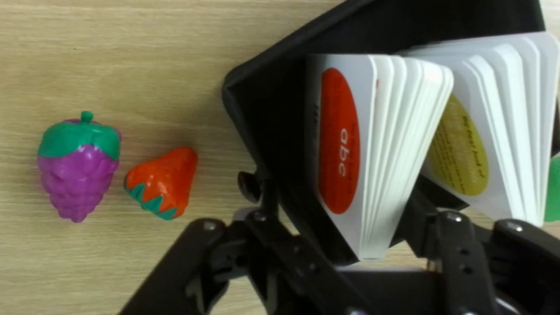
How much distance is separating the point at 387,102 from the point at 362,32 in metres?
0.12

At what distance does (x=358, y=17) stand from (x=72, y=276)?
30.0 cm

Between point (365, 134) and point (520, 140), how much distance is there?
0.07 metres

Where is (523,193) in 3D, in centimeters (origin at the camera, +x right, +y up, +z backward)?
(11.4, -1.6, -15.1)

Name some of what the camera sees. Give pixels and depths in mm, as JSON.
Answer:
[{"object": "purple toy grape", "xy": [81, 170], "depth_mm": 190}, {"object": "toy strawberry", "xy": [163, 184], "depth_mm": 205}]

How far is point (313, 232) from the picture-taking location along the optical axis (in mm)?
221

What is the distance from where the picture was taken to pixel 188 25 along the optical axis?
212 mm

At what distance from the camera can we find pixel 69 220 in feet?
0.81

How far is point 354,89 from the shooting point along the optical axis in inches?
5.61

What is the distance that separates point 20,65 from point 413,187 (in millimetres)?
249

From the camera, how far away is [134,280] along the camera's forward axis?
10.72 inches

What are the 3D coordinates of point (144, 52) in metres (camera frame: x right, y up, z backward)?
(-0.091, 0.071, -0.214)

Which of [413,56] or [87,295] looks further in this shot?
[87,295]

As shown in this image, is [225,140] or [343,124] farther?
[225,140]

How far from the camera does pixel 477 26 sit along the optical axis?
21.0cm

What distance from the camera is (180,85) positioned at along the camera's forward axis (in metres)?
0.22

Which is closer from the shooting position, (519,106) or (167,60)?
(519,106)

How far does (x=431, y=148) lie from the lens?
0.666 feet
